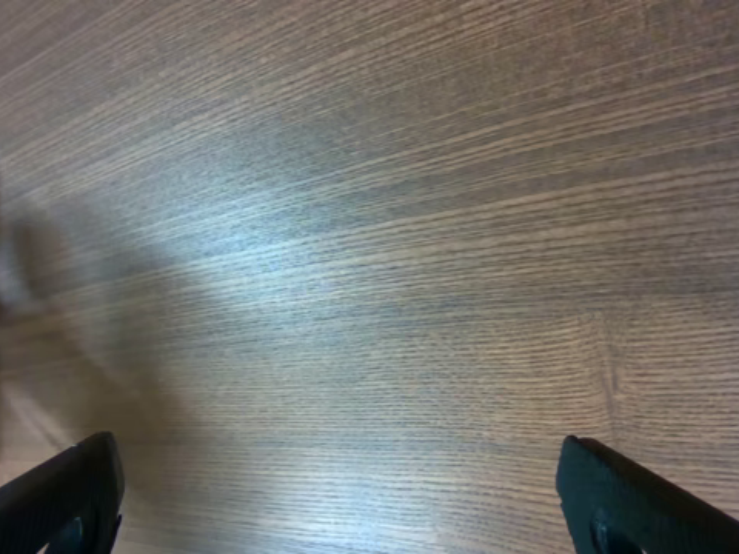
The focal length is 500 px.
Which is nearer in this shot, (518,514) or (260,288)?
(518,514)

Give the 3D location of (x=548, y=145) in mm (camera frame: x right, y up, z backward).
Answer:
(62, 45, -174)

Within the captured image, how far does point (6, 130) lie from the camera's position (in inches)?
11.61

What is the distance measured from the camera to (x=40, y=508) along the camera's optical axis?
68 mm

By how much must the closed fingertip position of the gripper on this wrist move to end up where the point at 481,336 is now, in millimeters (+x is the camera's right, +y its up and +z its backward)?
(47, 11, -101)

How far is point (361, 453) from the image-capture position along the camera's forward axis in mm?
229

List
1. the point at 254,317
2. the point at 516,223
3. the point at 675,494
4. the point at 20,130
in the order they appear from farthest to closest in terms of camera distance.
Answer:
the point at 20,130 > the point at 254,317 > the point at 516,223 > the point at 675,494

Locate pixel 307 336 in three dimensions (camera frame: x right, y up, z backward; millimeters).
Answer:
(-29, -27, -230)

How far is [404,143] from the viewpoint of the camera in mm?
195

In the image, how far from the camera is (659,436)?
17.6cm

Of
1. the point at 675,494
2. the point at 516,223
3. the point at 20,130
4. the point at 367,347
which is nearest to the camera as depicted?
the point at 675,494

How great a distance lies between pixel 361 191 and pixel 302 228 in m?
0.033

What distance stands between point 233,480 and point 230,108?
0.632 feet

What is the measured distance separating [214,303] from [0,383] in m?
0.224

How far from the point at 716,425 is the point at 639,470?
0.118 m

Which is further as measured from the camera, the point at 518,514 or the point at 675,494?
the point at 518,514

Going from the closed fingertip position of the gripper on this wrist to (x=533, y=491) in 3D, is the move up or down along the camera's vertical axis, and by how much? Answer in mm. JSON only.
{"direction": "down", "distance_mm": 50}

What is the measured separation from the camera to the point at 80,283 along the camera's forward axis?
292 millimetres

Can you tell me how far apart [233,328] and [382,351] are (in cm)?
8.1

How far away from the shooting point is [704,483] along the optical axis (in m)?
0.173

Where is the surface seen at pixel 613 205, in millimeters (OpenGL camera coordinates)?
(81, 24, -169)

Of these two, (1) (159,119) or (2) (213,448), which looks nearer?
(1) (159,119)

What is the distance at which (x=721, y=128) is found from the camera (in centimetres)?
15.3

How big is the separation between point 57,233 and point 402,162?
0.224 metres

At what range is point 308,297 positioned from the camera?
22.6 centimetres

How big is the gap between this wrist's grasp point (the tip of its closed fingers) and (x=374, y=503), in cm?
15.4

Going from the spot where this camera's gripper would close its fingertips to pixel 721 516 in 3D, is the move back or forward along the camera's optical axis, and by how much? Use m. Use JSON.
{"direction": "back", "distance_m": 0.029}
